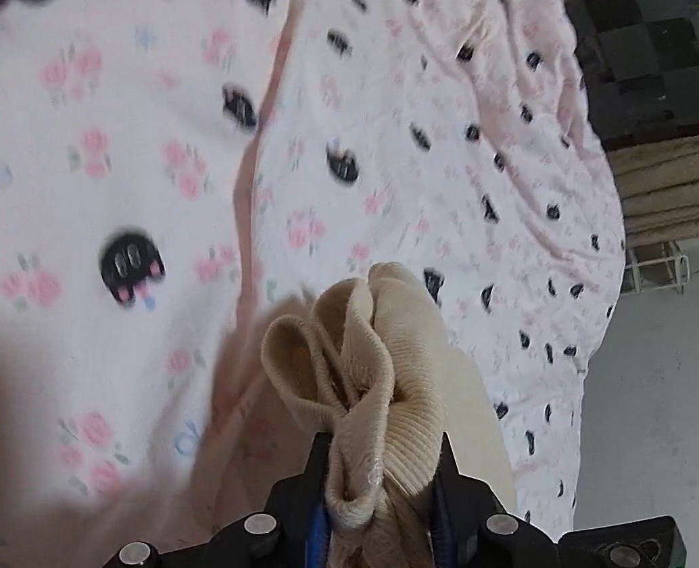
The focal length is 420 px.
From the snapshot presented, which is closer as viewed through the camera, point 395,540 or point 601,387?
point 395,540

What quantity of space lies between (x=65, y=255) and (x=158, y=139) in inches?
2.87

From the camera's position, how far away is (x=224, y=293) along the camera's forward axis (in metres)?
0.185

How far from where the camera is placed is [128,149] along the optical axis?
0.158 meters

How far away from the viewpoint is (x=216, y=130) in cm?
20.3

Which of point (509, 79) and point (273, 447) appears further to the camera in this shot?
point (509, 79)

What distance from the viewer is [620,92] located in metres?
1.519

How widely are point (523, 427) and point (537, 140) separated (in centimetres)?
44.6

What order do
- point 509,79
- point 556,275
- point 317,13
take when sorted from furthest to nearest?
1. point 556,275
2. point 509,79
3. point 317,13

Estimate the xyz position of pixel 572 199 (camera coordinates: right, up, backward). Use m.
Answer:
(0.395, 0.163, -0.663)

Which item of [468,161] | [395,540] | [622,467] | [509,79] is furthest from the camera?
[622,467]

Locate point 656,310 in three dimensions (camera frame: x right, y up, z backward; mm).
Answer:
(1489, -79, -1628)

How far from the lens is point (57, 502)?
0.098m

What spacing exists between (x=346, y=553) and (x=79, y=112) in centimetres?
19.0

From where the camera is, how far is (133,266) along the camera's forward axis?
151mm

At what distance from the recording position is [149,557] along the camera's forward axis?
0.191ft

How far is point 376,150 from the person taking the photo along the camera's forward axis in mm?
323

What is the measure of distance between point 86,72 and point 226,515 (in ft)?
0.670

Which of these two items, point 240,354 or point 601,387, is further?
point 601,387

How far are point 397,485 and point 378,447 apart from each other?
1.1 cm

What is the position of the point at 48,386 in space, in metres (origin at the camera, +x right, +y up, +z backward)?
(-0.103, -0.030, -0.110)

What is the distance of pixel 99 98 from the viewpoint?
0.148 m
